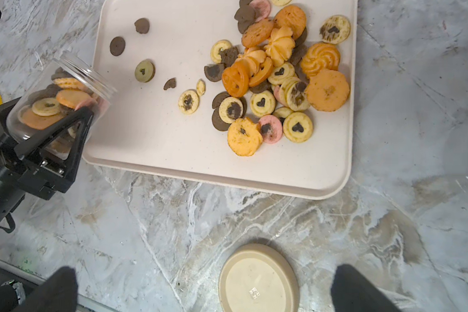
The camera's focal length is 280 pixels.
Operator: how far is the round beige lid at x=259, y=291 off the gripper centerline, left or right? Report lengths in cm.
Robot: Should be 5.3 centimetres to the right.
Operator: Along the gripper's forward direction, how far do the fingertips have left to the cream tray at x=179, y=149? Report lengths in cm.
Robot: Looks like 25.3 centimetres.
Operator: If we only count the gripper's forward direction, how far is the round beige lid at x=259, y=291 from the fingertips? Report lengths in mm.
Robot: 120 millimetres ahead.
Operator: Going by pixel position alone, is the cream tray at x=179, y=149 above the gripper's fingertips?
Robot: Yes.
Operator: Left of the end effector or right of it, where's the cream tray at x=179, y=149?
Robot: Left, no doubt.
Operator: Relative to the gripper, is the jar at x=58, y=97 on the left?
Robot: Yes
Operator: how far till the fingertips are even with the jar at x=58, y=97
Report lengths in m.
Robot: Looks like 0.224 metres.
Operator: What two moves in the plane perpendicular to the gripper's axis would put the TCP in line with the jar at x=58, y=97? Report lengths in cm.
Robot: The sideways and vertical offset from the gripper's axis to the jar at x=58, y=97 is 16.5 centimetres to the left and 2.9 centimetres down.
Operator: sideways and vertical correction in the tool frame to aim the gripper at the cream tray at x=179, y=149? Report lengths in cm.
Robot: The gripper should go 3.7 centimetres to the left and 10.9 centimetres down.
